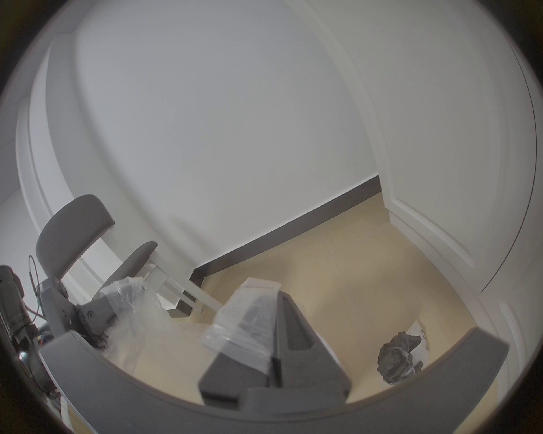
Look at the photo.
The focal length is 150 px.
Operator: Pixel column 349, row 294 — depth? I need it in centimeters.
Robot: It's roughly 37.6 cm from the lens.
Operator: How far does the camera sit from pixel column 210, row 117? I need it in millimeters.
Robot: Pixel column 210, row 117 sits about 471 mm away.
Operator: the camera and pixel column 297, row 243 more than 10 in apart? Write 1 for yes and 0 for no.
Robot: 1
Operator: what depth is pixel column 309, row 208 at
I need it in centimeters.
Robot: It's roughly 66.7 cm from the lens.
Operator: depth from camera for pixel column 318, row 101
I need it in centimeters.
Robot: Its depth is about 44.8 cm.
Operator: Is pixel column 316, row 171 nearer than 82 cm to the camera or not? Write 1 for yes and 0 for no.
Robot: 1
